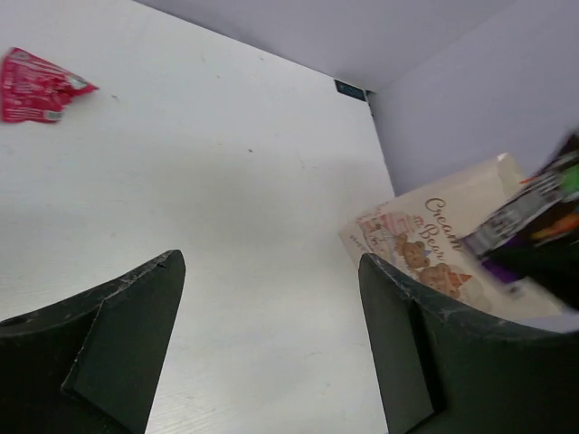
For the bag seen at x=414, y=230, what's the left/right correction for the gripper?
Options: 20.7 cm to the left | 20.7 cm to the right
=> 20.7 cm to the right
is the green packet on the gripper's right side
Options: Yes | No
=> Yes
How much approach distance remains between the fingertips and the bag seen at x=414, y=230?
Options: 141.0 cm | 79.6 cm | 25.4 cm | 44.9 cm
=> 25.4 cm
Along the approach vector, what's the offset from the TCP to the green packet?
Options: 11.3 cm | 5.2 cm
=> 5.2 cm
